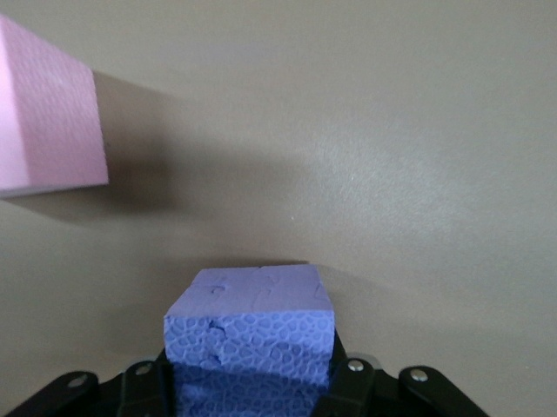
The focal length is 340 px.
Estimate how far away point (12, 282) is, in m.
0.179
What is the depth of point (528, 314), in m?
0.187
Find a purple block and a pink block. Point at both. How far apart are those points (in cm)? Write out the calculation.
Purple block: at (250, 330), depth ≈ 11.6 cm
Pink block: at (50, 136), depth ≈ 13.3 cm
Gap in the image plane ≈ 10.8 cm
Depth gap = 13.3 - 11.6 = 1.7 cm
Straight-line distance = √(gap in the image plane² + depth gap²) = √(10.8² + 1.7²) = 10.9 cm
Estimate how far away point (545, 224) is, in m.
0.182
